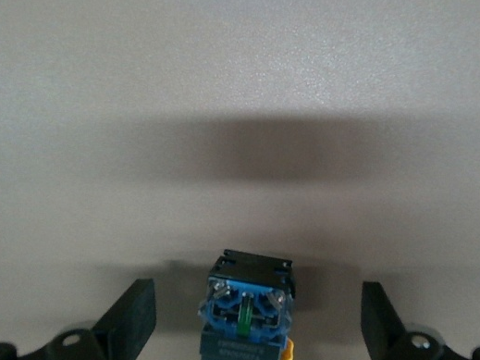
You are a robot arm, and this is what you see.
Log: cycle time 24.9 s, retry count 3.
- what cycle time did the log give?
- The cycle time was 24.9 s.
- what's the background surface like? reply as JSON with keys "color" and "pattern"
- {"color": "greyish beige", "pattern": "plain"}
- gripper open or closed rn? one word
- Open
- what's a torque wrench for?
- It tightens a bolt or nut to a specified torque.
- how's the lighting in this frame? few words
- Dim, with soft shadows
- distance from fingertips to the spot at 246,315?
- Roughly 0.027 meters.
